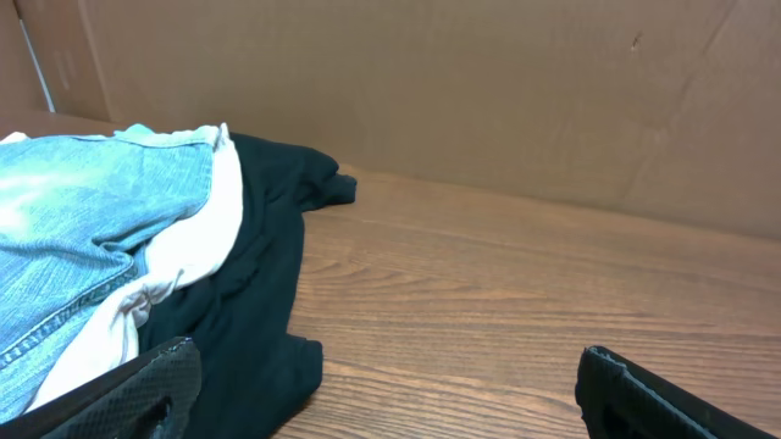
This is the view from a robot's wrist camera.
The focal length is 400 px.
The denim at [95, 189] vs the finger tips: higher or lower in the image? In the image, the denim at [95, 189] appears higher than the finger tips.
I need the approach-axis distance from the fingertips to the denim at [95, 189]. 0.249 m ahead.
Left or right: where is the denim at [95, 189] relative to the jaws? I'd say left.
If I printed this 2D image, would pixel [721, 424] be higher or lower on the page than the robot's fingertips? Pixel [721, 424] is lower in the 2D image.
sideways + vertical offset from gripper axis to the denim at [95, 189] You'd move 0.260 m left and 0.054 m down.
